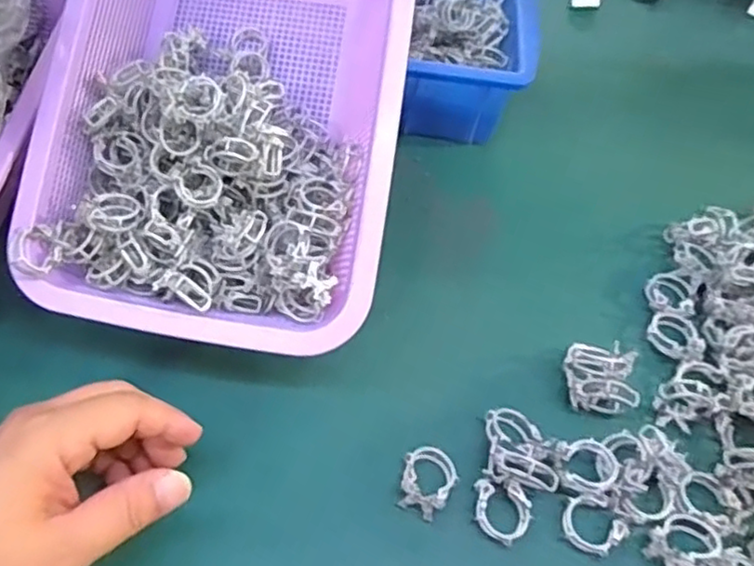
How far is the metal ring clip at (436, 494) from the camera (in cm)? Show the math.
Endpoints: (437, 447), (407, 508)
Actual size ~ 3.4 cm
Size in pixels = sqrt((437 - 407)**2 + (508 - 447)**2) = 68 px
Focal length ~ 640 px
Depth = focal length * actual size / size in pixels = 640 * 3.4 / 68 = 32.0 cm
